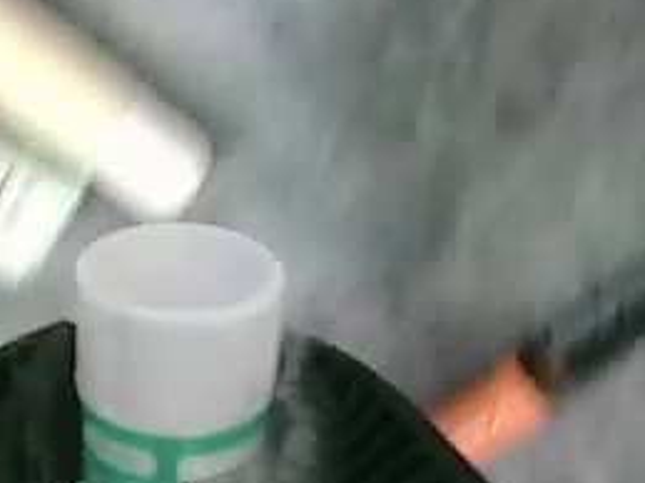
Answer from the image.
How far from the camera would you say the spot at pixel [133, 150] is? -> Estimated at 0.152 m.
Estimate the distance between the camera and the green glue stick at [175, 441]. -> 0.116 m, roughly.
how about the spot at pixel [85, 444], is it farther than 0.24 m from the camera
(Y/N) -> N
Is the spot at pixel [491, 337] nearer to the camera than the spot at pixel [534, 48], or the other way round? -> The spot at pixel [534, 48], I think.
